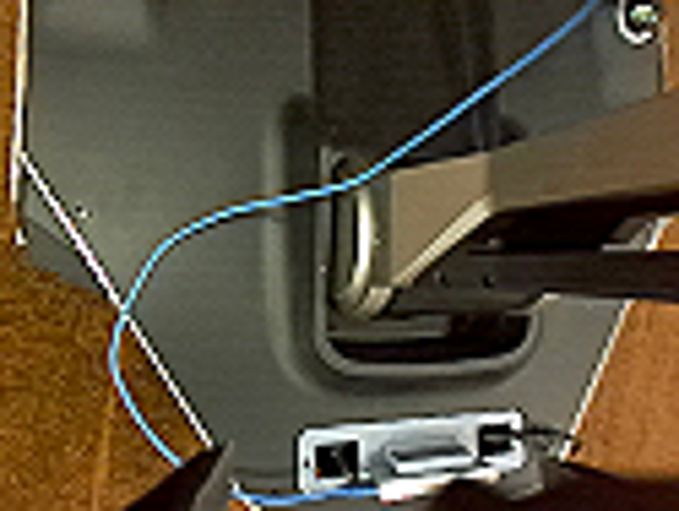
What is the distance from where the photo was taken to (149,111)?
388mm

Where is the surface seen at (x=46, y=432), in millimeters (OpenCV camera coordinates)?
(-390, 235, 625)

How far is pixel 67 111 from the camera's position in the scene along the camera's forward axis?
36.4cm

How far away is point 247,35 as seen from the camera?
16.08 inches

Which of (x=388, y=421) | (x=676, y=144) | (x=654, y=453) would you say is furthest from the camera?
(x=654, y=453)

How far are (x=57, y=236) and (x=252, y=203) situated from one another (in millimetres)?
152

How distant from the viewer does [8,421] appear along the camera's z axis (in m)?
0.609

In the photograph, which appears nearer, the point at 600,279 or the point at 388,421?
the point at 600,279

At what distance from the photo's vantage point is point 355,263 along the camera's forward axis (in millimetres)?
347

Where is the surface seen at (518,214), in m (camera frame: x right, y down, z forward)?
(0.090, -0.021, 0.258)

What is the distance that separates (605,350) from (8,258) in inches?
27.81

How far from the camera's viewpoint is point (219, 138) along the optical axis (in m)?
0.405

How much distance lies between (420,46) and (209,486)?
480mm

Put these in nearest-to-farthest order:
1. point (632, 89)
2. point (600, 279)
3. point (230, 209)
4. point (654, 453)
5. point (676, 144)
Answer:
point (676, 144) < point (600, 279) < point (230, 209) < point (632, 89) < point (654, 453)

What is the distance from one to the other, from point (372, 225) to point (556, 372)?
28.6cm

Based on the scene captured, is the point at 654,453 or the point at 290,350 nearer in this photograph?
the point at 290,350

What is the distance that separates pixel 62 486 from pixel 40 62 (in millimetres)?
558

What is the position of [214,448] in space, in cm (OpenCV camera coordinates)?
(-3.2, 4.9, 12.3)

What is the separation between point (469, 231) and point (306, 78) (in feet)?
0.733

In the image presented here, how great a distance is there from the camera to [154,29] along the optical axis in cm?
38.6

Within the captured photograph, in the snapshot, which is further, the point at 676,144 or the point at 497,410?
the point at 497,410

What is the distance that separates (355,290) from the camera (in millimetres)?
355

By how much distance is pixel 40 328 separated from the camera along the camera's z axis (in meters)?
0.615
